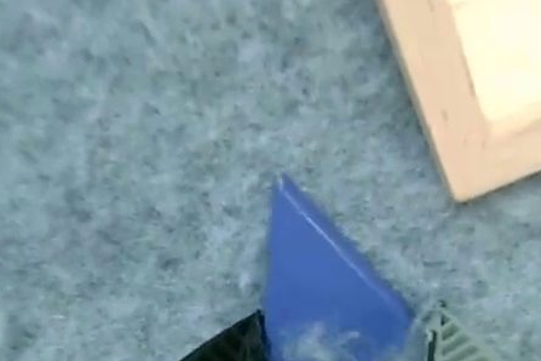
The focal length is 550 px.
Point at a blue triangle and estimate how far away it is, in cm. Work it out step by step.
Location: (318, 310)
Endpoints: (262, 310), (411, 316)
Apparent span = √((411 - 262)² + (316 - 310)²) = 149 px
Physical span ≈ 3.1 cm
Depth = focal length · physical span / apparent span = 550 · 3.1 / 149 = 11.4 cm
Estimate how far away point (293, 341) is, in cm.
11.5
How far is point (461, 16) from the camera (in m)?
0.092
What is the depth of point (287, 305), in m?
0.112
